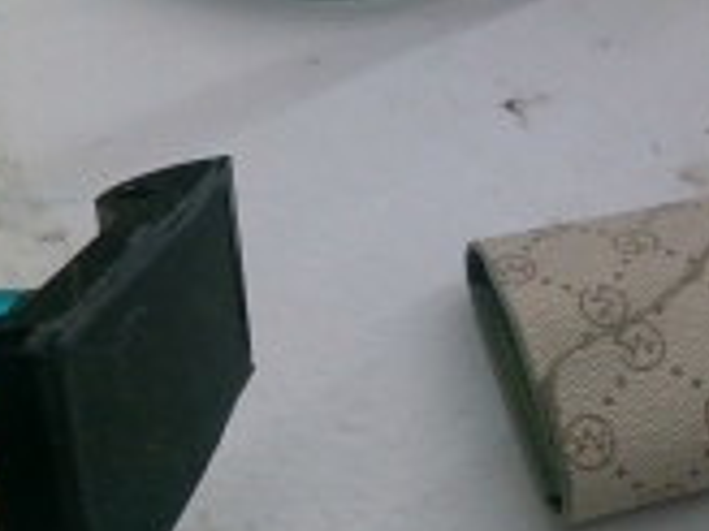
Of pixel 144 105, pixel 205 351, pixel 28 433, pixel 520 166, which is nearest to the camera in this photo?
pixel 28 433

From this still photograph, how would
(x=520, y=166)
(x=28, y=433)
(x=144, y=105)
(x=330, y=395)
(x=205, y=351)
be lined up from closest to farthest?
(x=28, y=433)
(x=205, y=351)
(x=330, y=395)
(x=520, y=166)
(x=144, y=105)

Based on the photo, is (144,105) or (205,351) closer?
(205,351)

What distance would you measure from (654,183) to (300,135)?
9.0 centimetres

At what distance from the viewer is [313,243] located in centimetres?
21.6

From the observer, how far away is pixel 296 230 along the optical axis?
0.219 m

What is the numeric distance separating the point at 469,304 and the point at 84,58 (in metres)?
0.138

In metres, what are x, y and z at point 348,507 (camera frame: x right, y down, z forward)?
(0.000, 0.042, 0.171)

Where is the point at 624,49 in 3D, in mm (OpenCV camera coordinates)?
(78, -62, 260)

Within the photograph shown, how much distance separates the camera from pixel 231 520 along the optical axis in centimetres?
17.2

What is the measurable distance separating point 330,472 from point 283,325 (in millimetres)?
37

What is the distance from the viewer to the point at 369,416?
18.4 centimetres

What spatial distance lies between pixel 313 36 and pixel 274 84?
2.4cm

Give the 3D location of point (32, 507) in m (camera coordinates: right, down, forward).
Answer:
(-0.023, 0.018, 0.076)

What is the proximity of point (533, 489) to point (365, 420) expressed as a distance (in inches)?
1.36

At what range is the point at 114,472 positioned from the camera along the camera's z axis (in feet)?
0.261

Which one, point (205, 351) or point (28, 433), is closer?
point (28, 433)

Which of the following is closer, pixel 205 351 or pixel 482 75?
pixel 205 351

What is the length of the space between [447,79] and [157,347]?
0.183 m

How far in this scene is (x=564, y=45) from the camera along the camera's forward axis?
0.866 ft

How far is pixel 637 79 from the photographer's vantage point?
25.0 centimetres

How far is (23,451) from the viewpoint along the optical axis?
0.074 metres

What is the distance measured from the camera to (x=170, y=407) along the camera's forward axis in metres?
0.089
